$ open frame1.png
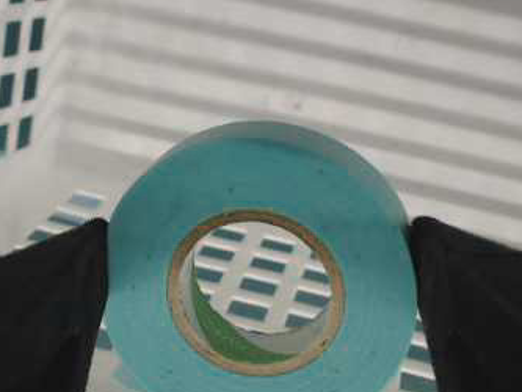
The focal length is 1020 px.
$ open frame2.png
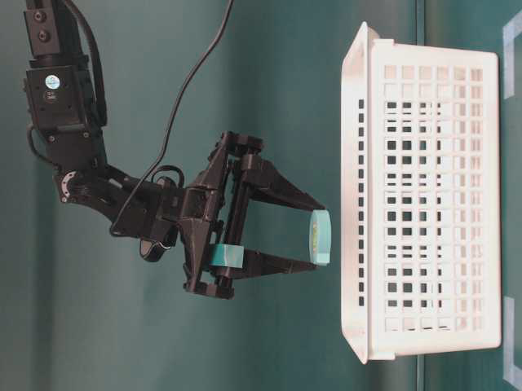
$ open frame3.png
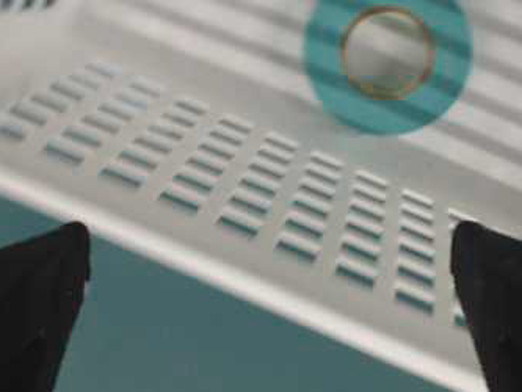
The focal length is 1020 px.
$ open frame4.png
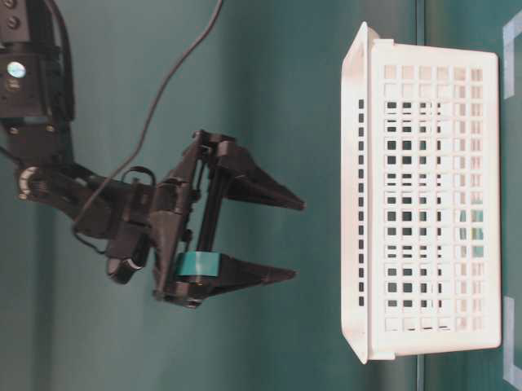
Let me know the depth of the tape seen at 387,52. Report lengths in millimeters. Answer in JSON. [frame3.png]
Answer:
{"result_mm": 333}
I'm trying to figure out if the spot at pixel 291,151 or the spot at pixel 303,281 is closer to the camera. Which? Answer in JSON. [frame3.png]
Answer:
{"result": "spot at pixel 303,281"}
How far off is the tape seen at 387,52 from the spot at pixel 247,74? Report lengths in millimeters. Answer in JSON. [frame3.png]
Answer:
{"result_mm": 47}
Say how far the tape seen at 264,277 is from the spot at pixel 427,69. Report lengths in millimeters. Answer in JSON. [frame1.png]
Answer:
{"result_mm": 82}
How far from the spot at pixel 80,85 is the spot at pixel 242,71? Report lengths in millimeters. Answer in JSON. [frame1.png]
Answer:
{"result_mm": 54}
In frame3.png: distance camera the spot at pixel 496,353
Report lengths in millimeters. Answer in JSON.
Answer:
{"result_mm": 140}
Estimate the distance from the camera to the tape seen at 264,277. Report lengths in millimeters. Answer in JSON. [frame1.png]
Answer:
{"result_mm": 292}
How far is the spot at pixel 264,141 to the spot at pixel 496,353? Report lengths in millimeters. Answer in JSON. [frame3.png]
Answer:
{"result_mm": 190}
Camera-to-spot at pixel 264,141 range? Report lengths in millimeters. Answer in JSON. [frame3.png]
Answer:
{"result_mm": 323}
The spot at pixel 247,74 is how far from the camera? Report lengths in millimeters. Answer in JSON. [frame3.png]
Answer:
{"result_mm": 341}
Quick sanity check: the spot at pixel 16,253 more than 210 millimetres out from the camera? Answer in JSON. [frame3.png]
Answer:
{"result": false}
